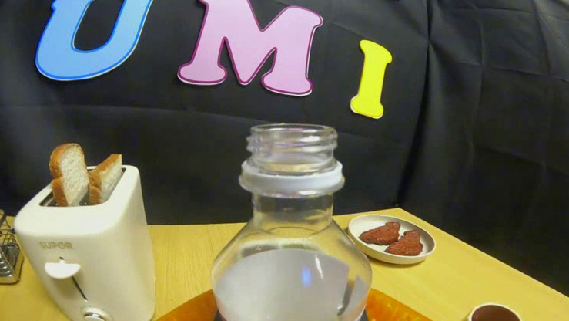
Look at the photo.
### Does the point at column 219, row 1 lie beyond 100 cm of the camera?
No.

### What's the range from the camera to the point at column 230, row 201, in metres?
0.622 m from the camera.

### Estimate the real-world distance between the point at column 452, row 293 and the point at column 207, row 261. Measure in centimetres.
About 42.9 cm.

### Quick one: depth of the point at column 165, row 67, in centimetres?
Roughly 47.4 cm from the viewpoint.

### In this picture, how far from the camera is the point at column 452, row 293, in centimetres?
That's 30.0 cm.

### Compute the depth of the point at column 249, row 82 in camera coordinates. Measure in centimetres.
Somewhere near 57.9 cm.

